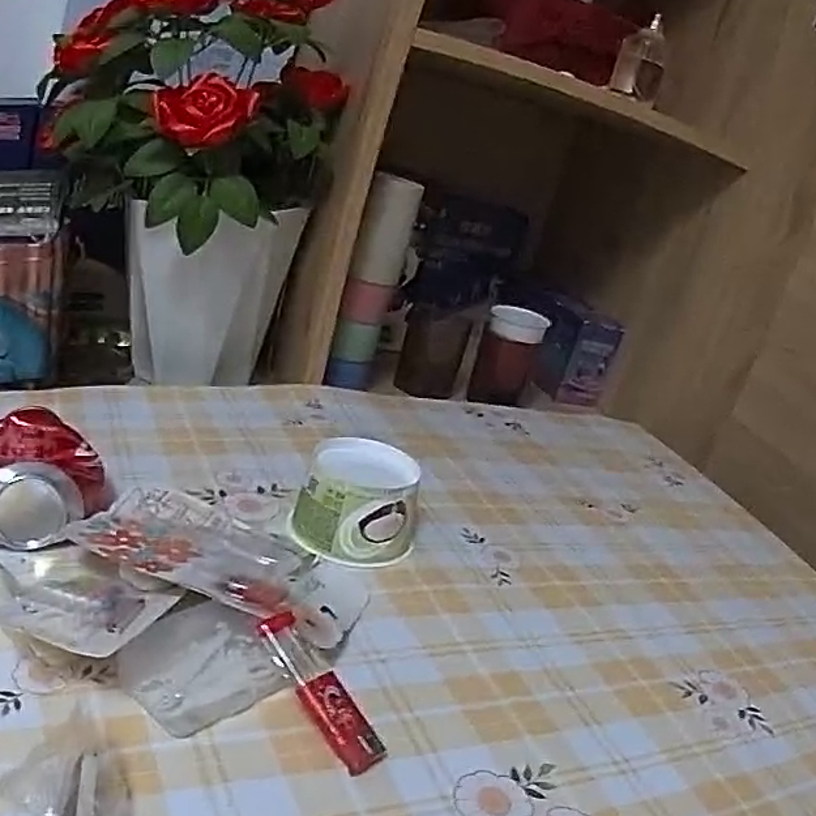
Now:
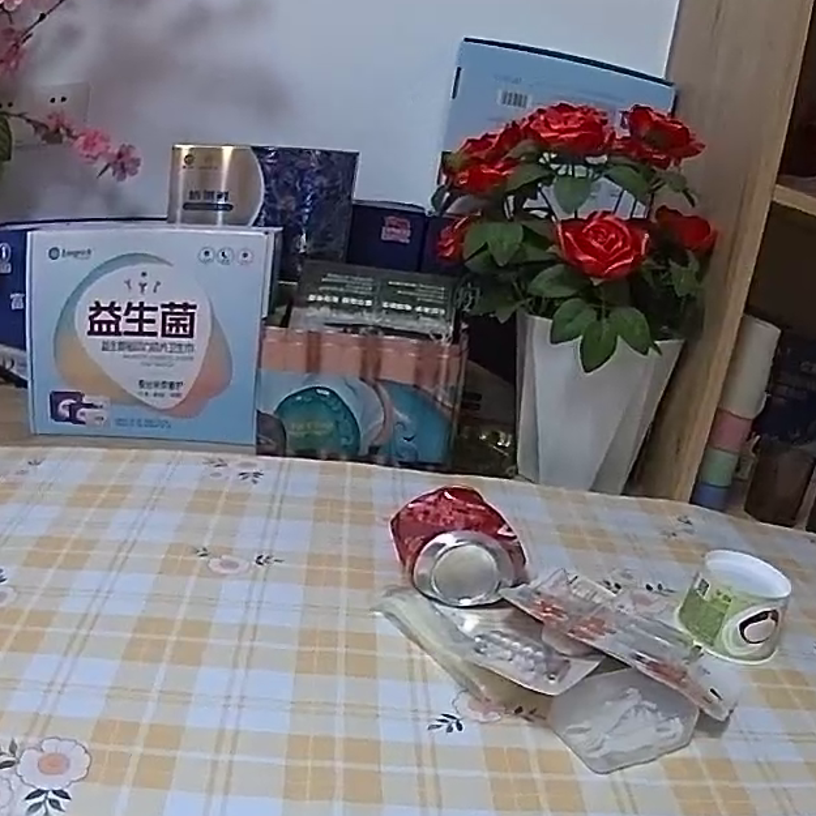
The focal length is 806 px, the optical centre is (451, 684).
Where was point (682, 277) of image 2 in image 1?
[302, 137]
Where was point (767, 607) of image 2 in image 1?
[390, 499]
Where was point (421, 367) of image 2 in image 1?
[8, 275]
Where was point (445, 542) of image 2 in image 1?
[3, 478]
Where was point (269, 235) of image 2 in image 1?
out of view
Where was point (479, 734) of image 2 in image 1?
[40, 710]
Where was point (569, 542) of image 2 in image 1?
[173, 448]
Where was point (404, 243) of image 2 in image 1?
[14, 141]
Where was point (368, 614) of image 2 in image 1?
out of view
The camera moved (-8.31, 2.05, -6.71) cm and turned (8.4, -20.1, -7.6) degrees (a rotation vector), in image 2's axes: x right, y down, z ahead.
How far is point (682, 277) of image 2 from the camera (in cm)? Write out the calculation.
Same point in image 1: (302, 137)
Lens distortion: too large to triangulate
Estimated depth ≈ 67.0 cm
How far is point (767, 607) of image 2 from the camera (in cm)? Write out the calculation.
Same point in image 1: (390, 499)
Lens distortion: too large to triangulate
Estimated depth ≈ 54.2 cm
